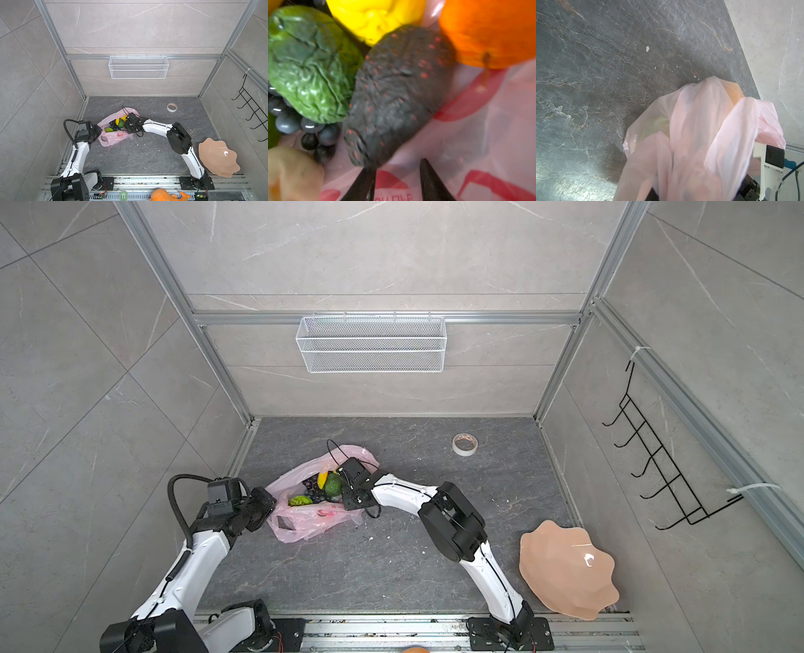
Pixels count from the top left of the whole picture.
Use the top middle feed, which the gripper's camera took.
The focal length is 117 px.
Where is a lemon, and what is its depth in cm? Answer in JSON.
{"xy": [376, 14], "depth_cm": 6.4}
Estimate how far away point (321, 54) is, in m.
0.067
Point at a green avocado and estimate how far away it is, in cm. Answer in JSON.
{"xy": [307, 68], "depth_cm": 6.6}
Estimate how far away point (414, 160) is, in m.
0.103
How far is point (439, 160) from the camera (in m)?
0.098
